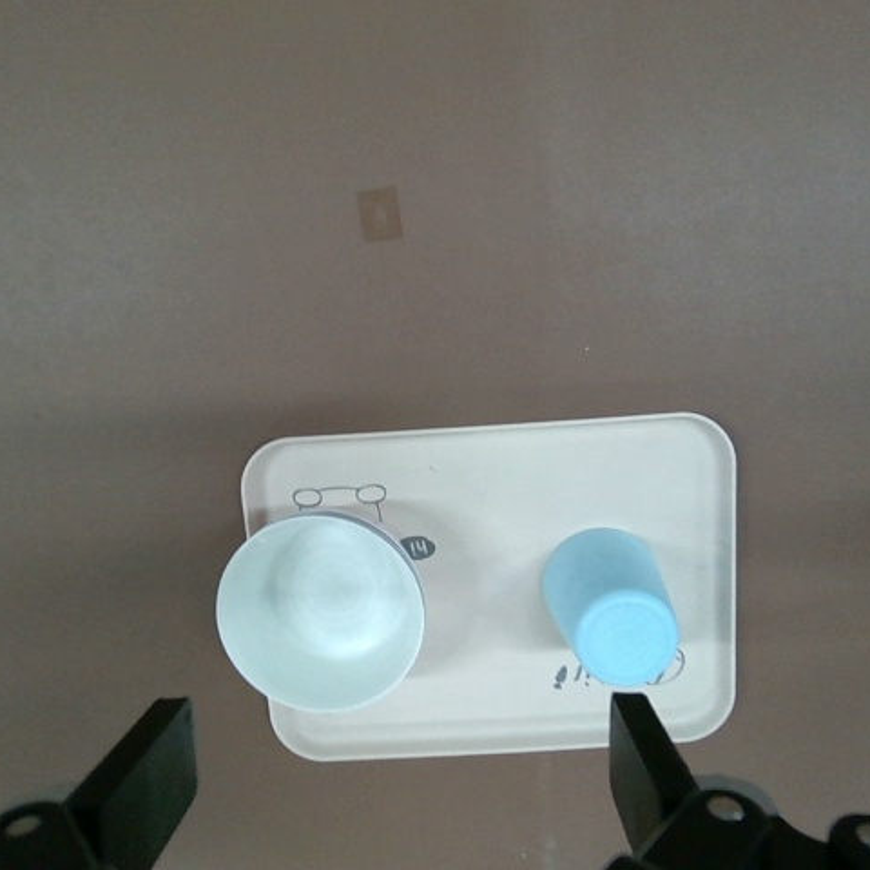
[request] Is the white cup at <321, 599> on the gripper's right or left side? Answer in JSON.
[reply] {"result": "left"}
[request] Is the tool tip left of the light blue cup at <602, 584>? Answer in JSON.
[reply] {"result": true}
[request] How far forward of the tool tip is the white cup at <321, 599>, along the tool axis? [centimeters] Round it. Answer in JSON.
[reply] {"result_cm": 27}
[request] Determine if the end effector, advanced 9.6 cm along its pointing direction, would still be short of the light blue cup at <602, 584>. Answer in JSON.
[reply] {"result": true}
